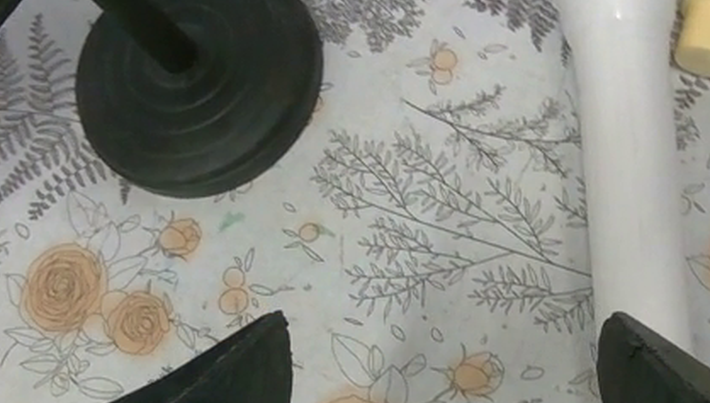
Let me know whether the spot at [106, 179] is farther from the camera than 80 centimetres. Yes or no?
No
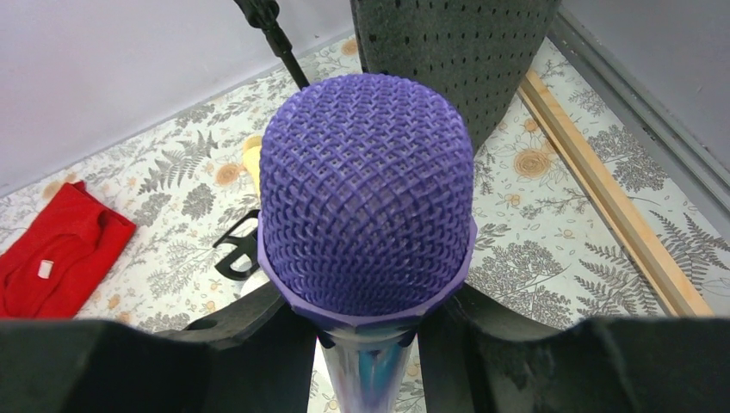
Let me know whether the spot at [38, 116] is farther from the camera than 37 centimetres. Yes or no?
Yes
